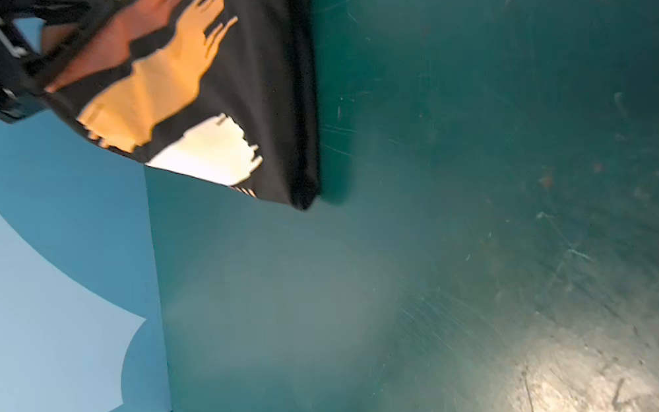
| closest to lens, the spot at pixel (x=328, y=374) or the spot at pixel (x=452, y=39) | spot at pixel (x=452, y=39) |
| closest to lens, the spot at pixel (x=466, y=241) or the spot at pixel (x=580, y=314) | spot at pixel (x=580, y=314) |
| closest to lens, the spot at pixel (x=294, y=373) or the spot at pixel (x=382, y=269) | spot at pixel (x=382, y=269) |
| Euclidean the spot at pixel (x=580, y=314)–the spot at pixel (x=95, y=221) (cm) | 72.7 |
